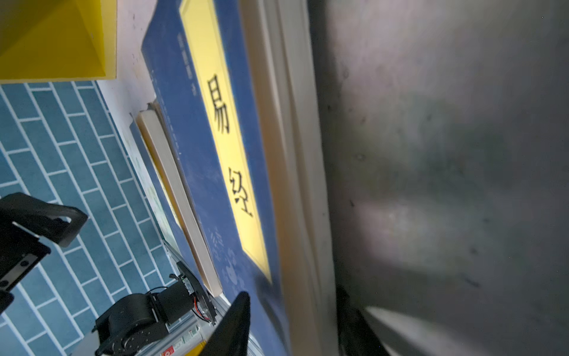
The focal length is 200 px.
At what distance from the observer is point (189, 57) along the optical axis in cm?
8.3

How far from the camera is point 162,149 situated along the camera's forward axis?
17.4cm

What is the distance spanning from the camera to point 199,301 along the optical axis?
0.39m

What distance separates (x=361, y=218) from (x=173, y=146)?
0.16 metres

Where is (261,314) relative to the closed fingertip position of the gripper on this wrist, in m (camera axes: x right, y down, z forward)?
(-0.015, 0.020, 0.024)

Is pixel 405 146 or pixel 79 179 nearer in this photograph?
pixel 405 146

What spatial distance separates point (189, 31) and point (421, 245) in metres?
0.11

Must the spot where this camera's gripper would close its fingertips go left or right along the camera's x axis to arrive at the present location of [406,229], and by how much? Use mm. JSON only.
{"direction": "right", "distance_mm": 37}

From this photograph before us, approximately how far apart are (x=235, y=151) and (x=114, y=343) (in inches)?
16.17

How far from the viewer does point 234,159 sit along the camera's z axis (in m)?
0.08

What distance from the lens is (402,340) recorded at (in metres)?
0.08

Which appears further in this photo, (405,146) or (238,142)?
(238,142)

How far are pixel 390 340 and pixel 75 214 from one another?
249 mm

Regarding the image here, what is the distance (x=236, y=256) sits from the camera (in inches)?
4.93

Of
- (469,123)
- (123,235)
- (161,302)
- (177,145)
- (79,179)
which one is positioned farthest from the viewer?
(123,235)

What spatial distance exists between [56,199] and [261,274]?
0.71 m

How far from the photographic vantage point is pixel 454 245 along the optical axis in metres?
0.05

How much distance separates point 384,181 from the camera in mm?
61

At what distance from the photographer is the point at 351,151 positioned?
6.5 cm

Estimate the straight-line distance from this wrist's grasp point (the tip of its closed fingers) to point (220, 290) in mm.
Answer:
151

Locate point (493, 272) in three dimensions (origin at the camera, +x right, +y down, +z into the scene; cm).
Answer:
(5.0, 2.0, 4.9)

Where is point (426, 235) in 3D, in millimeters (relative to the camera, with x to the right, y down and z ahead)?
(39, 13, 57)

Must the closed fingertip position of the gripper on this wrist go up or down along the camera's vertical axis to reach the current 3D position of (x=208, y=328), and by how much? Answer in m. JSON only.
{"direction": "down", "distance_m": 0.332}

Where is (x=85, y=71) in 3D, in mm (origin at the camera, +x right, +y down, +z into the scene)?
(-293, -155, 290)

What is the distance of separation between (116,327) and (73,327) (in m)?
0.38

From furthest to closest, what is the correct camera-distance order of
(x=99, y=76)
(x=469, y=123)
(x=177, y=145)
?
(x=99, y=76)
(x=177, y=145)
(x=469, y=123)

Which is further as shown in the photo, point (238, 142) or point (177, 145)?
point (177, 145)
